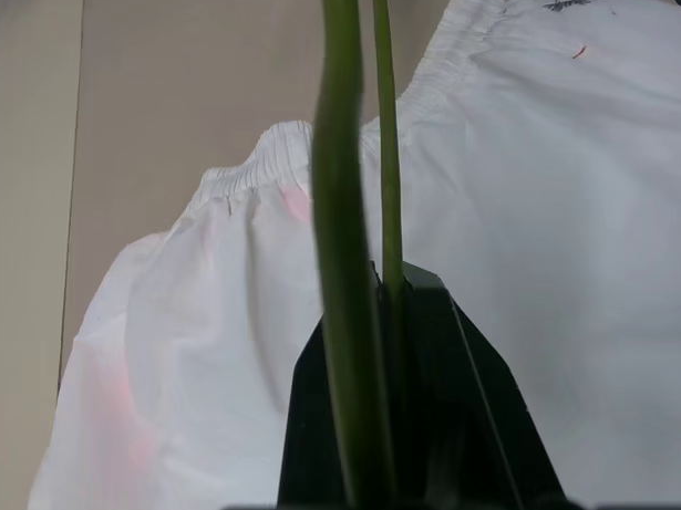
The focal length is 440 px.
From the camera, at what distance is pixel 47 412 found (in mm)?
264

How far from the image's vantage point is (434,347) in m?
0.067

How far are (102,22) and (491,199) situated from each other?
1.395 feet

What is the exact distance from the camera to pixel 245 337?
18.8 cm

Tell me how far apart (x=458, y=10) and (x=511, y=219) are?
0.116 m

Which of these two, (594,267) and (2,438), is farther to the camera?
(2,438)

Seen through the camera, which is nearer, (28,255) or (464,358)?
(464,358)

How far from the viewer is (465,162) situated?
0.201 metres

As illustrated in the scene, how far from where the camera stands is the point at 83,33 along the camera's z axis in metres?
0.426

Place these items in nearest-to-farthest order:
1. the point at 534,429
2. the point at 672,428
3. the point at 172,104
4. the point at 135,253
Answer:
the point at 534,429, the point at 672,428, the point at 135,253, the point at 172,104

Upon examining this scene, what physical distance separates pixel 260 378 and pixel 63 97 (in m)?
0.367

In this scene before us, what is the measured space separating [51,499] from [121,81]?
1.022ft

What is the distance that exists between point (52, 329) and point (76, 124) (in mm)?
187

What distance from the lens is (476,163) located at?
0.654ft

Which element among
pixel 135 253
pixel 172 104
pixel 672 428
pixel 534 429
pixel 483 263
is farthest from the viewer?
pixel 172 104

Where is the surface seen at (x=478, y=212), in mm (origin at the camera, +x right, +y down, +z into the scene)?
(61, -18, 192)

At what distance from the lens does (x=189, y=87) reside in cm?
32.2

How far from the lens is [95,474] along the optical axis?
0.731 feet

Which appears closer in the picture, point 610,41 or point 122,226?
point 610,41

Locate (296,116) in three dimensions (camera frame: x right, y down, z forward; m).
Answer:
(-0.027, -0.084, 0.266)

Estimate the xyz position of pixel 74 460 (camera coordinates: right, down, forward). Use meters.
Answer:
(-0.144, 0.112, 0.234)

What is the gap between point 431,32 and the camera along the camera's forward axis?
0.810 ft

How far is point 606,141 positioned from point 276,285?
155mm
